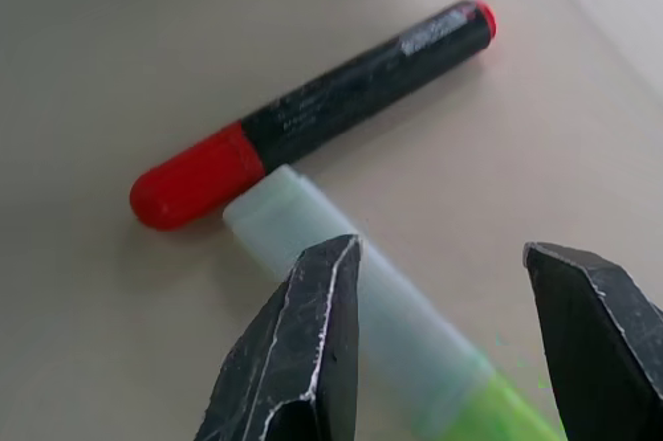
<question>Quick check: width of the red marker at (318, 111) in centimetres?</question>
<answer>~1.6 cm</answer>
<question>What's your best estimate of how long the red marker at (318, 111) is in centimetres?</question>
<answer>~11.4 cm</answer>
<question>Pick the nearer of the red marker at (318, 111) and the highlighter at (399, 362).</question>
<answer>The highlighter</answer>
